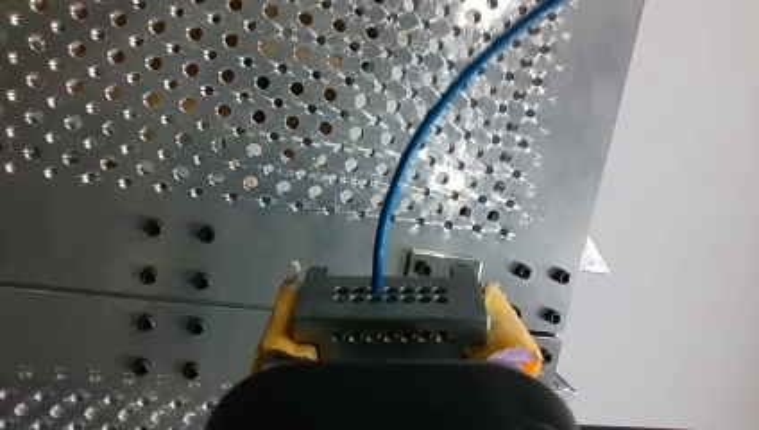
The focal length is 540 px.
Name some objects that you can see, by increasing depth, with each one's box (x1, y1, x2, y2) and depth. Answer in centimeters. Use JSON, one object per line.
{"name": "black screw", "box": [143, 219, 163, 236], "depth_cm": 32.6}
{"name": "black screw", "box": [140, 267, 158, 285], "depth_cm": 33.0}
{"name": "black screw", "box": [197, 226, 217, 244], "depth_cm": 33.1}
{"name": "black screw", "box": [192, 272, 211, 290], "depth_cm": 33.7}
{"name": "black screw", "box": [136, 314, 156, 331], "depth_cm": 33.7}
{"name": "black screw", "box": [132, 358, 150, 376], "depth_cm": 33.8}
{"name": "black screw", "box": [186, 317, 204, 335], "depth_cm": 34.4}
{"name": "black screw", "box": [183, 362, 200, 380], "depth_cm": 34.8}
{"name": "black screw", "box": [512, 262, 532, 280], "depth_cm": 37.0}
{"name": "black screw", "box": [550, 267, 571, 285], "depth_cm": 37.7}
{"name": "black screw", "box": [541, 308, 560, 324], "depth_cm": 38.3}

